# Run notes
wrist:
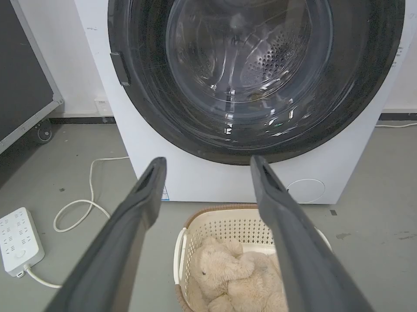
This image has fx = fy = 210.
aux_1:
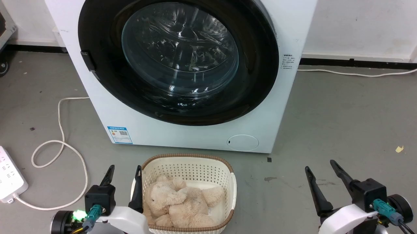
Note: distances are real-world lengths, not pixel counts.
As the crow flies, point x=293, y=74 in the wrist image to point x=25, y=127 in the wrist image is 1101 millimeters.
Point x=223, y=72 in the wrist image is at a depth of 463 millimeters.
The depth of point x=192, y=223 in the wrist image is 506 millimeters.
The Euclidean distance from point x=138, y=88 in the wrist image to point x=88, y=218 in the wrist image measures 522 millimeters.
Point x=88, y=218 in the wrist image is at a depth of 719 millimeters.
